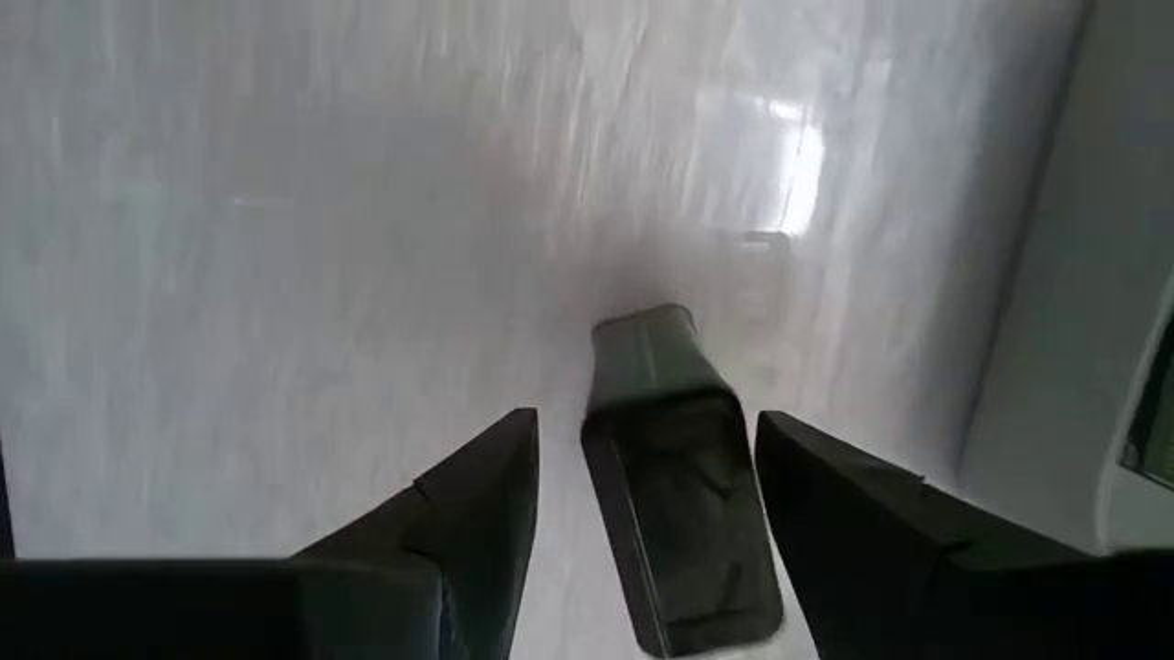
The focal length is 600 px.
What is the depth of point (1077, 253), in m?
0.158
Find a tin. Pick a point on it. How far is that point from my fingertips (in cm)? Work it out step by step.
Where the fingertips would meet: pixel (647, 434), depth ≈ 10.9 cm
Tin: pixel (675, 483), depth ≈ 10.8 cm
Forward = object depth - fingertip depth = 10.8 - 10.9 = -0.1 cm
Right of the fingertips ≈ 0.5 cm
Down from the fingertips ≈ 0.9 cm
Distance = √(forward² + right² + down²) = √((-0.1)² + 0.5² + 0.9²) = 1.0 cm
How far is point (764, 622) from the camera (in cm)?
10.9
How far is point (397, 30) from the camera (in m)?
0.175
